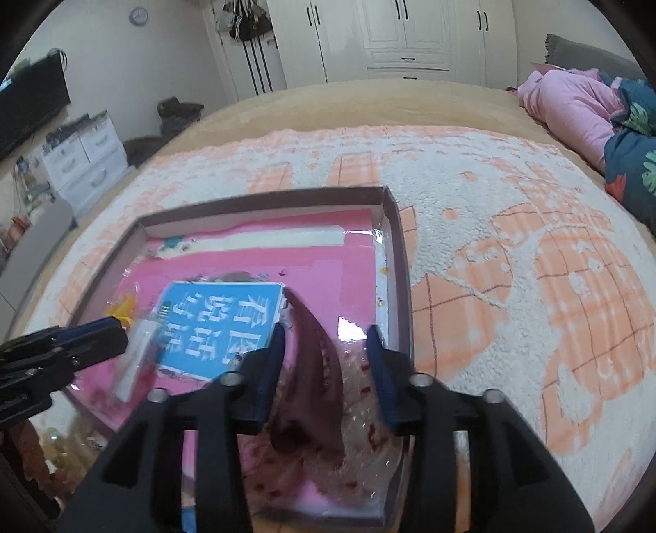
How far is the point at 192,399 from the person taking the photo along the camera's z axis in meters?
0.065

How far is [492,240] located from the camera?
180 mm

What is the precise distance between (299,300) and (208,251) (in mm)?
122

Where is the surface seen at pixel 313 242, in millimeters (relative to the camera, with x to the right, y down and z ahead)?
(-10, -24, 217)

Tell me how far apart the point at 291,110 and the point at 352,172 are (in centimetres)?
53.9

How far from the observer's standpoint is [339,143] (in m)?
0.353

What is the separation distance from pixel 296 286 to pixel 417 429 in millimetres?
141

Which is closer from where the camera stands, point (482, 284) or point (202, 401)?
point (202, 401)

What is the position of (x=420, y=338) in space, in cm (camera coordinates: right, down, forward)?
(5.9, 4.3, 14.6)

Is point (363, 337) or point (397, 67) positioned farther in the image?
point (397, 67)

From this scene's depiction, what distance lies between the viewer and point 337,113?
0.532 metres

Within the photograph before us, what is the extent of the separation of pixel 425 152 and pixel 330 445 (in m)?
0.352

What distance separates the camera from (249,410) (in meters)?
0.065

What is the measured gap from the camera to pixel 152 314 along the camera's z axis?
18.8cm

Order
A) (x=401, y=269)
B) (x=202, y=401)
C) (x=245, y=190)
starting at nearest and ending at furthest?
(x=202, y=401), (x=401, y=269), (x=245, y=190)

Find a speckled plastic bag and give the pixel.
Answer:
(369,430)

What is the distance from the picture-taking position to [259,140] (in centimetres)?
44.9

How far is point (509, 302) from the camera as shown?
0.142 metres
